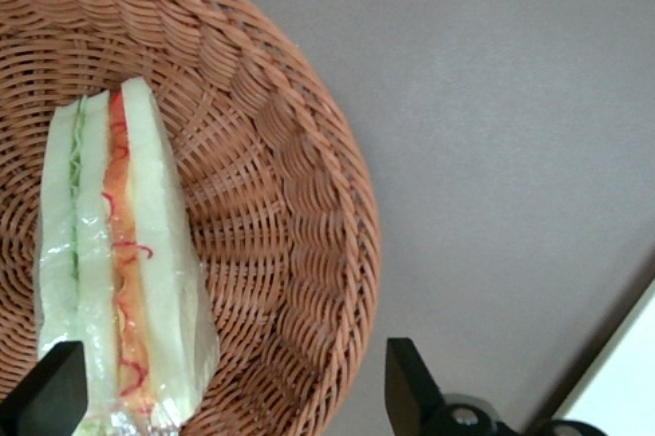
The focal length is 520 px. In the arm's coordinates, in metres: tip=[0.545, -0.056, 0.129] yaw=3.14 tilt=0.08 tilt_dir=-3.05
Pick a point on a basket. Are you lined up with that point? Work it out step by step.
Basket: at (4, 20)
Spot straight below the gripper: (263, 248)
Gap right in the image: about -0.116 m
Gap up in the image: about 0.115 m
Image right, in the arm's axes = (cos(yaw), sin(yaw)) = (cos(3.14), sin(3.14)) = (-1.000, 0.002)
Image up, in the arm's axes = (-sin(yaw), cos(yaw)) = (-0.002, -1.000)
Move = gap right * image right + gap up * image up = -0.116 * (-1.000, 0.002) + 0.115 * (-0.002, -1.000) = (0.116, -0.115) m
Goal = tip + move = (0.545, -0.056) + (0.116, -0.115) = (0.661, -0.171) m
Length of the move = sqrt(0.116^2 + (-0.115)^2) = 0.163 m
Lined up (within 0.02 m)? 0.163 >= 0.02, so no
